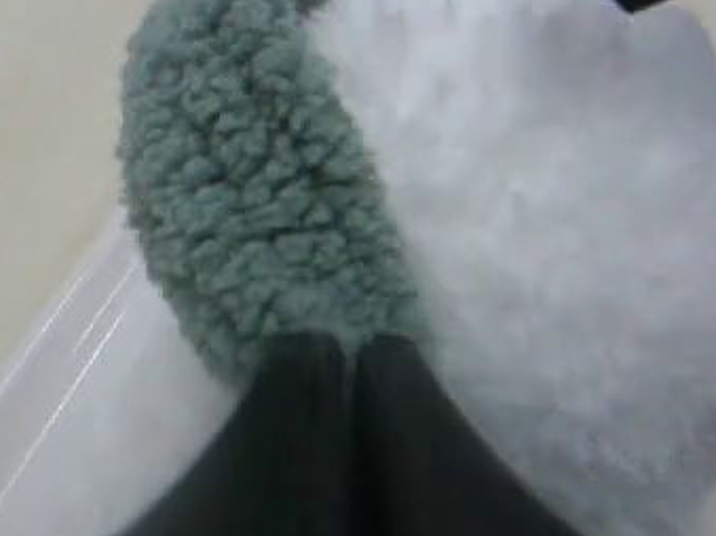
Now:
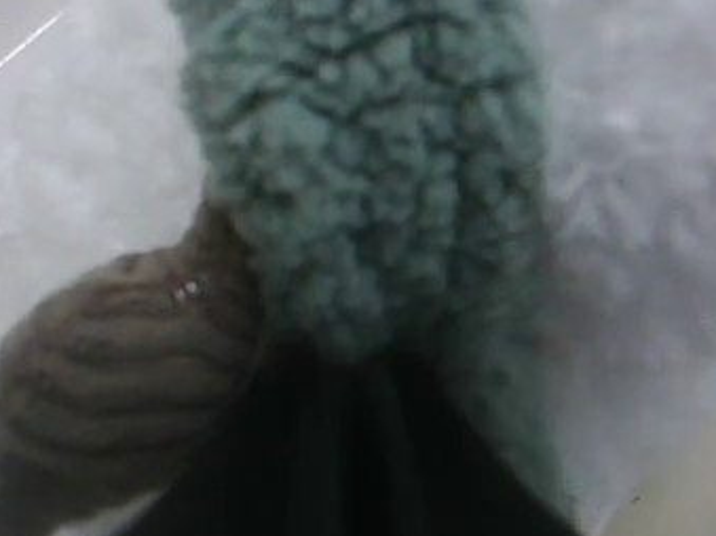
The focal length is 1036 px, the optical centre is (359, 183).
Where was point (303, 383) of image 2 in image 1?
on the gripper
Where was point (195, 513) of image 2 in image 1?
on the gripper
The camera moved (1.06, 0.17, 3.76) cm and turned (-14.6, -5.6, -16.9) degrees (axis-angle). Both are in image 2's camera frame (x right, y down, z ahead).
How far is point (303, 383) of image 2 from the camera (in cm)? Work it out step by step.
Same point in image 1: it moves with the camera, so can't triangulate
Estimated depth ≈ 10.2 cm
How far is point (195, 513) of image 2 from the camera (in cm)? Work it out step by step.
Same point in image 1: it moves with the camera, so can't triangulate
Estimated depth ≈ 7.7 cm
